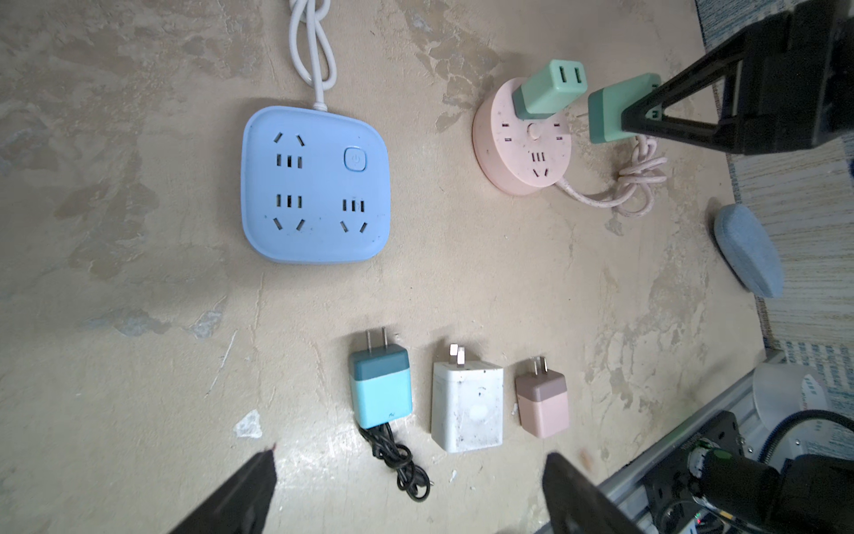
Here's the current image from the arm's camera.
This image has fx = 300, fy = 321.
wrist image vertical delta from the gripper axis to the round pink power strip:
Up 4.7 centimeters
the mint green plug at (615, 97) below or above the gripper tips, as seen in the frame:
Above
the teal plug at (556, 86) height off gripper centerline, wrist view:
Up 9.7 centimeters
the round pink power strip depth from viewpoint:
27.9 centimeters
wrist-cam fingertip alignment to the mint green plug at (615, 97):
Right 17.1 centimeters and up 8.9 centimeters
